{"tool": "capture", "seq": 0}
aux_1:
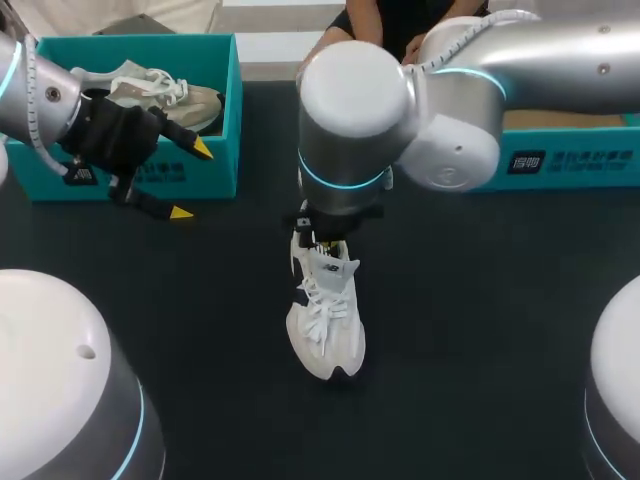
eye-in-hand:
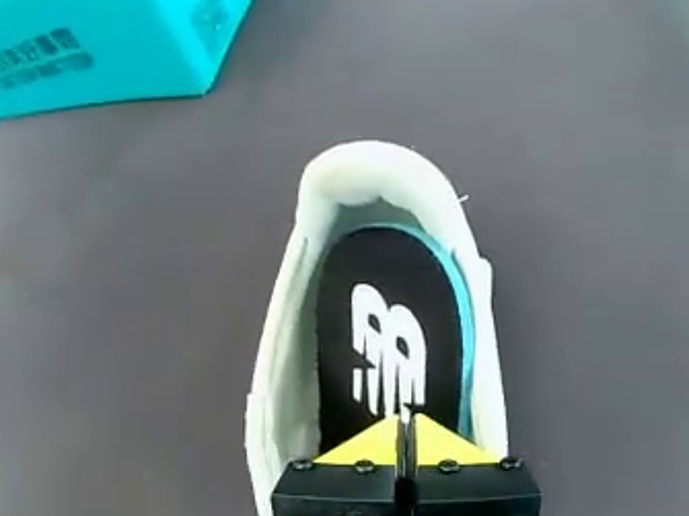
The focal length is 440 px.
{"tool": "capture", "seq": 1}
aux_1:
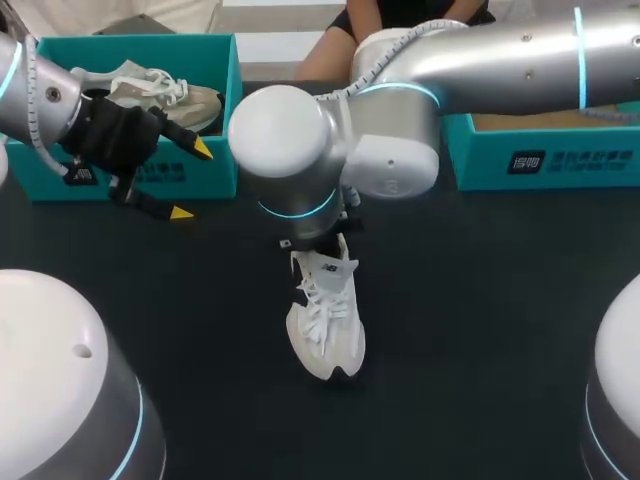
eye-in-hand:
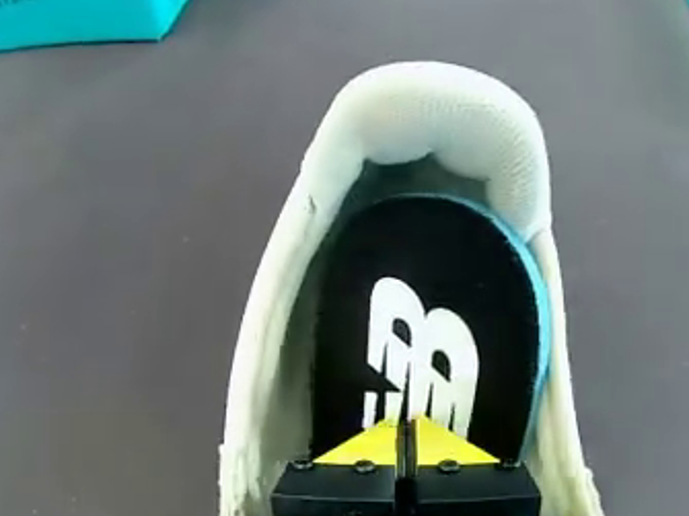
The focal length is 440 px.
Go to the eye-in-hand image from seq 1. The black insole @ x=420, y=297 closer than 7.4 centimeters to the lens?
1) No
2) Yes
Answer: 1)
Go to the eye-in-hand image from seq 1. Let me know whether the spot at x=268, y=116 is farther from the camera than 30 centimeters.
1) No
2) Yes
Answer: 1)
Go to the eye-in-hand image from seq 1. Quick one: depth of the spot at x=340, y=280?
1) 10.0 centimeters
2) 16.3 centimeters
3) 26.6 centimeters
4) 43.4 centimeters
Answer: 1)
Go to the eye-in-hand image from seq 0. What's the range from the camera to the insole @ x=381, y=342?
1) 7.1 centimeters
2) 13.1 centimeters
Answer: 2)
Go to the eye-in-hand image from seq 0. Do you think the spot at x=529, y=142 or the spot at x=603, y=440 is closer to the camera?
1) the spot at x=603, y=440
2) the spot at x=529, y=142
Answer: 1)
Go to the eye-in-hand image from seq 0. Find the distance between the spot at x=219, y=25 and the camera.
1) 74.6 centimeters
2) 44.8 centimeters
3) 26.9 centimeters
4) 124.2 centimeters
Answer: 3)
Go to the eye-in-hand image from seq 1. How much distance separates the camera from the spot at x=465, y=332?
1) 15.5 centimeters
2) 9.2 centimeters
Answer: 2)
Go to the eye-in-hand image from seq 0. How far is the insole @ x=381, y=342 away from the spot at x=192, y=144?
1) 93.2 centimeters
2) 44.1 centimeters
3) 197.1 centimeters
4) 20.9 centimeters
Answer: 4)
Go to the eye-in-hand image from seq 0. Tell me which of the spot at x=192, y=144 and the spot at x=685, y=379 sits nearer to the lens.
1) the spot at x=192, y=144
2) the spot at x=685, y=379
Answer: 2)
